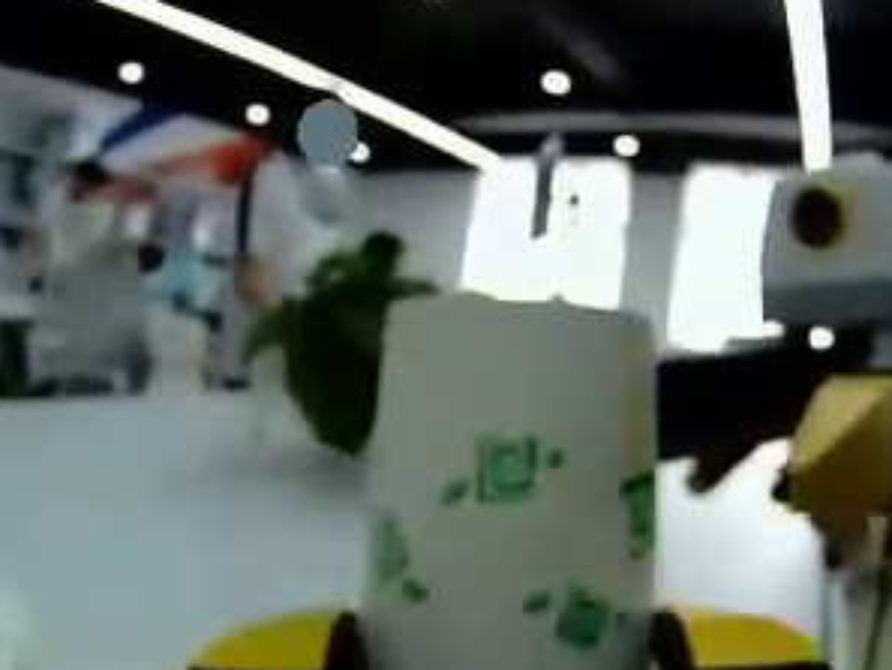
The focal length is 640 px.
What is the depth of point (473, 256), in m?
5.841
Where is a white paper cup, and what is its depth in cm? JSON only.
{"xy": [509, 473], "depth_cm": 9.4}
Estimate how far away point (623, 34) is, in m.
3.623
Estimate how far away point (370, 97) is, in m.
4.899
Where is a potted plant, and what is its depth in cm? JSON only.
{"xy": [328, 325], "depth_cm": 74.3}
